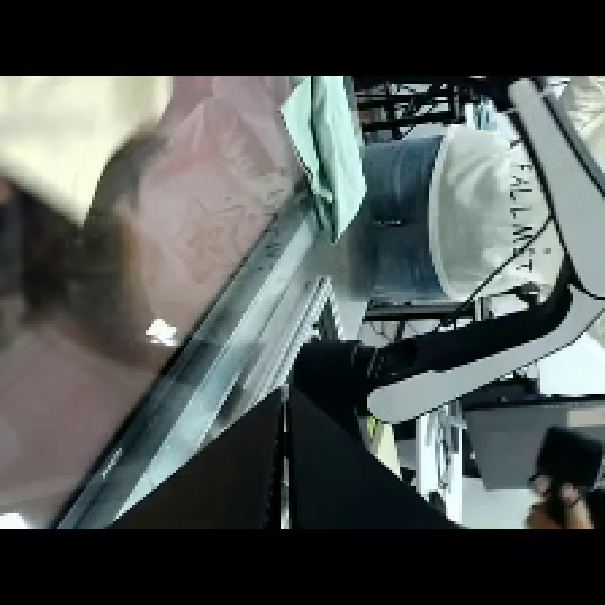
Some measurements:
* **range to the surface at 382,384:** 0.720 m.
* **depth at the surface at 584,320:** 0.652 m.
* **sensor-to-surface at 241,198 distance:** 0.710 m.
